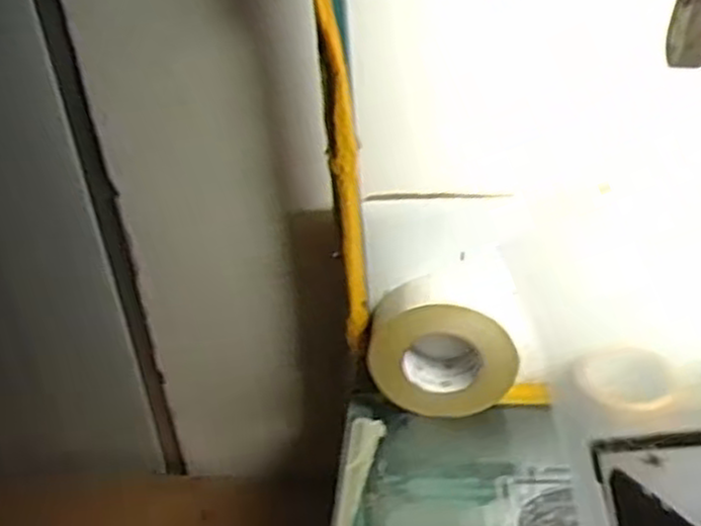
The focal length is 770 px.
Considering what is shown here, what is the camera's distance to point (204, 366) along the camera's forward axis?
3.296 ft

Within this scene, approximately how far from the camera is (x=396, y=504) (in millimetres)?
930

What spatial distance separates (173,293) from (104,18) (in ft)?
1.10

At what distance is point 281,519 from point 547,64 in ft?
2.51

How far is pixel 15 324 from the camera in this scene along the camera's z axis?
97.7cm

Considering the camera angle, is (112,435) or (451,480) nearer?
(451,480)

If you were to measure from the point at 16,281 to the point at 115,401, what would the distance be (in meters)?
0.22

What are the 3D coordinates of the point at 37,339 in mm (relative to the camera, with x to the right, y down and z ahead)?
(-412, 101, 1005)

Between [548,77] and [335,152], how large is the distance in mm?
342

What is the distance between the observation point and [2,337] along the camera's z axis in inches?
37.81

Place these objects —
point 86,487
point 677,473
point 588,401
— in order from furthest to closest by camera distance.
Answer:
point 86,487
point 588,401
point 677,473

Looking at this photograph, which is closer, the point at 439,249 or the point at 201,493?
the point at 439,249

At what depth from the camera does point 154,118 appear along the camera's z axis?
77.0 cm

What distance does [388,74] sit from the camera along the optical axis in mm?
911

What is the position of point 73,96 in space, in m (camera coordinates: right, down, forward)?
(-0.284, -0.170, 0.781)

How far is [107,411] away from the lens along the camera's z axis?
3.513 ft

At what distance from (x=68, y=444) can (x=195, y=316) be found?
26.5 centimetres

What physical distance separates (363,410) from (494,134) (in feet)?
1.18

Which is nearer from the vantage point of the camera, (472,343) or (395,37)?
(472,343)

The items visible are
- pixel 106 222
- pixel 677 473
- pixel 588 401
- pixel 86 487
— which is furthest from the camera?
pixel 86 487

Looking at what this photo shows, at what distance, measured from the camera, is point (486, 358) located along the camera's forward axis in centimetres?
76.7

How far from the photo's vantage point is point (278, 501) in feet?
3.88

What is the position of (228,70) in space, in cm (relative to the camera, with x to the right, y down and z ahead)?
(-11.6, -18.3, 72.8)
